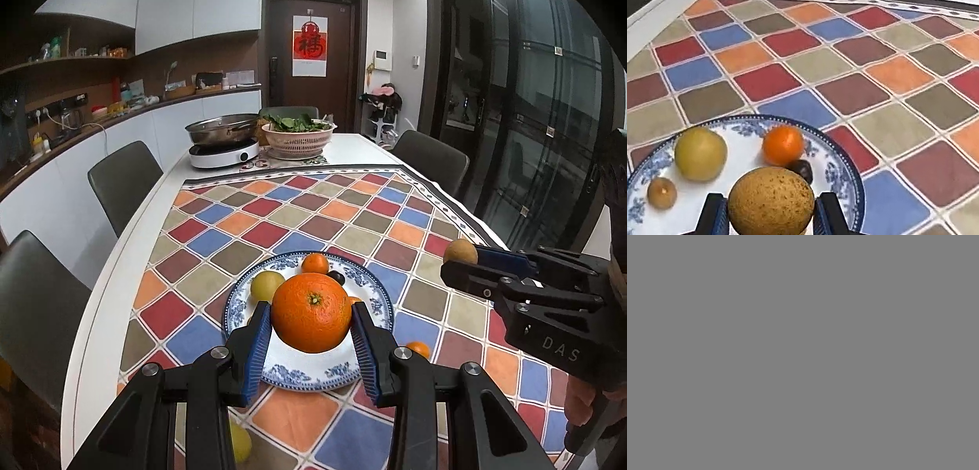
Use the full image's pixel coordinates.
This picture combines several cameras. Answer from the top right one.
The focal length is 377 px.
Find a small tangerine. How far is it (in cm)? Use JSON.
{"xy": [784, 144], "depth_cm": 33.3}
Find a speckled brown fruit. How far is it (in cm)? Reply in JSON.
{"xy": [771, 206], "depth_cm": 10.7}
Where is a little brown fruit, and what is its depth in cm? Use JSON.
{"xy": [663, 193], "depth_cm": 31.1}
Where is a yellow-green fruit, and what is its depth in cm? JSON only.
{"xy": [701, 154], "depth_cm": 32.3}
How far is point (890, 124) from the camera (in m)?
0.387
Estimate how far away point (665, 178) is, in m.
0.322
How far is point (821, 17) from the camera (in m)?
0.601
